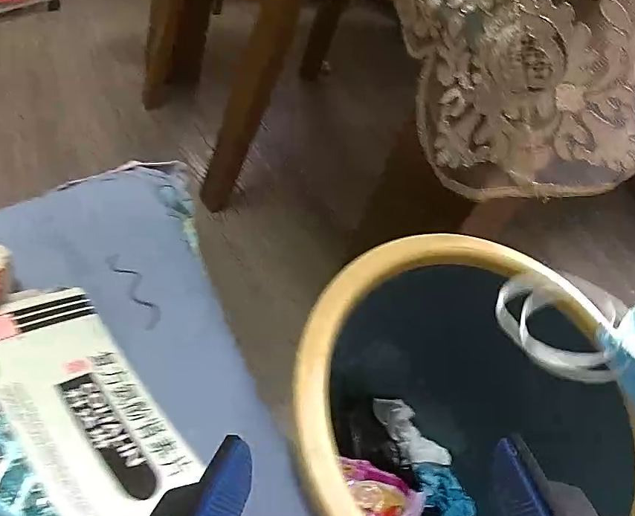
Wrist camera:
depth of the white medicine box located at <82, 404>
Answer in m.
Roughly 0.176 meters from the viewpoint.
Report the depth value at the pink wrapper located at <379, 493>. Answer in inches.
13.2 inches, roughly.
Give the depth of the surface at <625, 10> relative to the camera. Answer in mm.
Around 195 millimeters.
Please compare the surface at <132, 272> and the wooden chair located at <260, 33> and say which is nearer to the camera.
It looks like the surface at <132, 272> is nearer.
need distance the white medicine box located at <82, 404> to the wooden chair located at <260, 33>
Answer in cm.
They're about 43.8 centimeters apart.
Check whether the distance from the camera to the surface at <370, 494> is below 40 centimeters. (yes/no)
Yes
